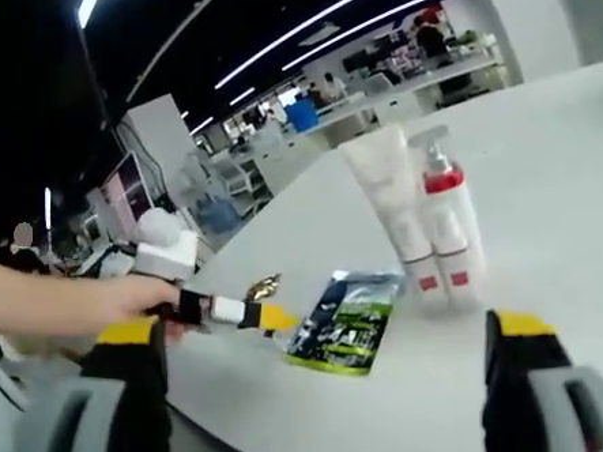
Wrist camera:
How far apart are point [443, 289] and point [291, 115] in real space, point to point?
I'd say 119.1 inches.
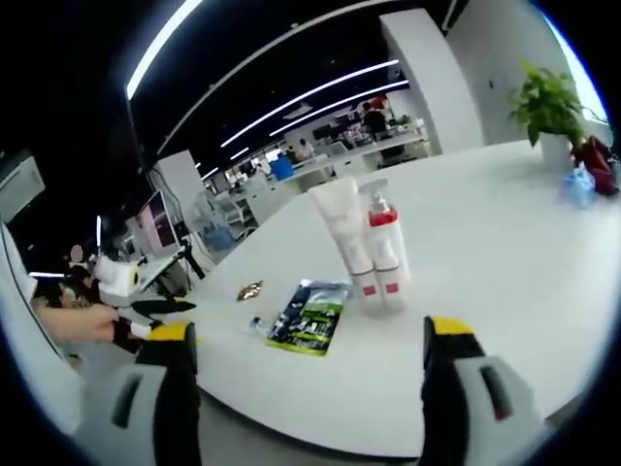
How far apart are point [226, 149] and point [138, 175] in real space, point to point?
I'd say 207.7 inches.
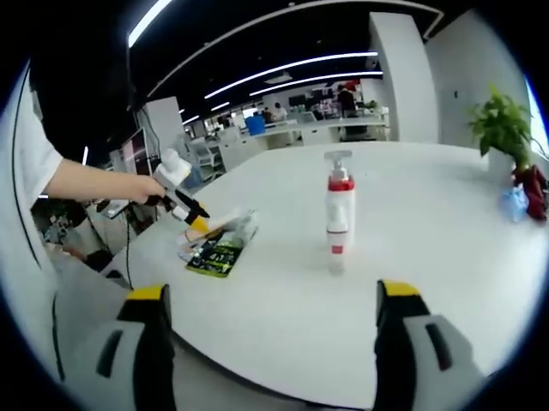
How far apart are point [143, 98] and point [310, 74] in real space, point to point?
I'd say 197.7 inches.
